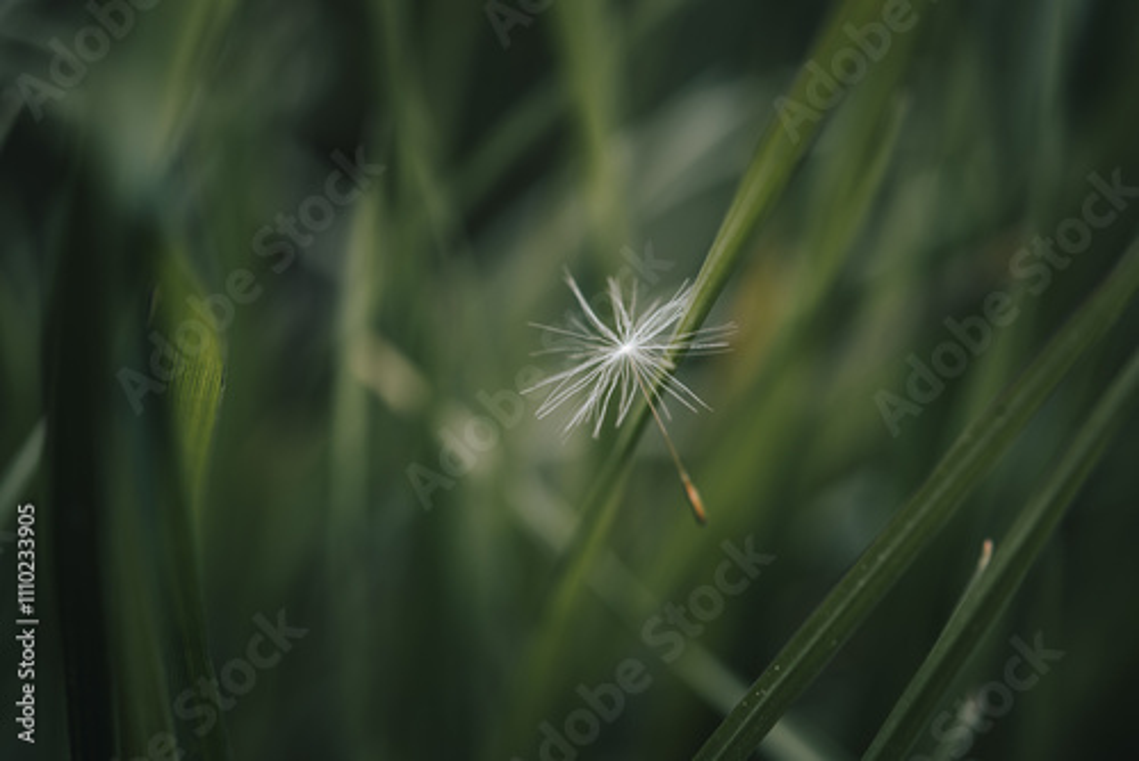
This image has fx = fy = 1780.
Estimate the dandelion seed at (627, 365)'s real width, not how big it looks in the image. [millimeters] Answer: Around 12 mm across.
distance the dandelion seed stem at (677, 459) and the dandelion seed at (627, 365)
[millimeters] Answer: Estimated: 13 mm.
From where this photo was taken, how far away is the dandelion seed stem at (677, 459) (millimeters)? Answer: Somewhere near 96 mm.
What is the depth value of the dandelion seed at (627, 365) (millimeters)? Answer: Around 108 mm.
